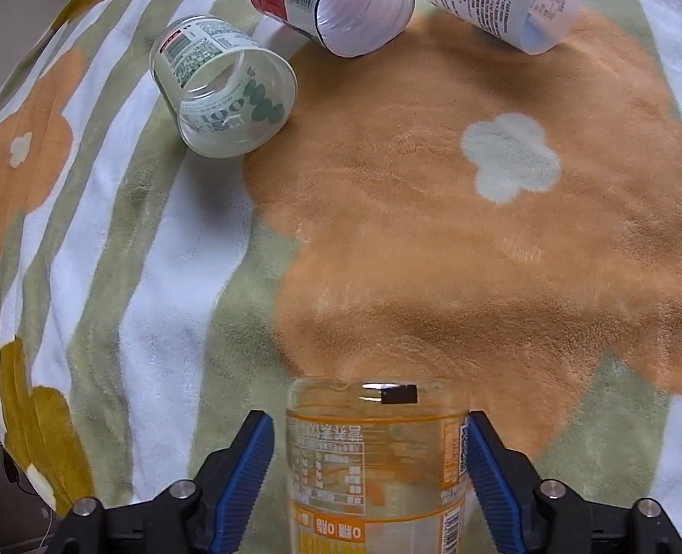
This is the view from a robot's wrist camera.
I need to know which is nearer the camera, the orange label at (376, 506) or point (498, 165).
the orange label at (376, 506)

What is the distance between the camera and point (375, 62)?
6.8 inches

Depth-wise, which is further back, point (401, 289) or point (382, 100)?
point (382, 100)

For this image, determine the depth of point (175, 457).
6.3 inches

